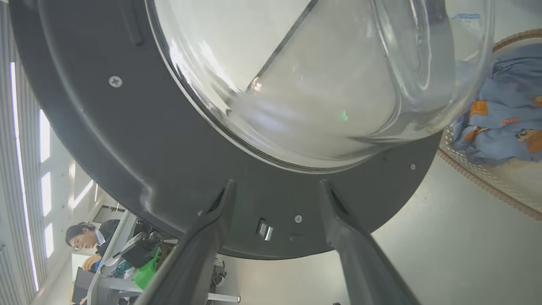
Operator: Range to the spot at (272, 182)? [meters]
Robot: 0.16 meters
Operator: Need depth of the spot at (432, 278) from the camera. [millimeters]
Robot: 390 millimeters
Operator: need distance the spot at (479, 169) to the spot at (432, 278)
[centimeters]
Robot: 24 centimeters
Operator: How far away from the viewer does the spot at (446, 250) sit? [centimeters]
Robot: 39 centimeters
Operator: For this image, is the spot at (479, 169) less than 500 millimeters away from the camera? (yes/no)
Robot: Yes
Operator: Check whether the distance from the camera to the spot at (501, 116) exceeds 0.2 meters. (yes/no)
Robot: Yes
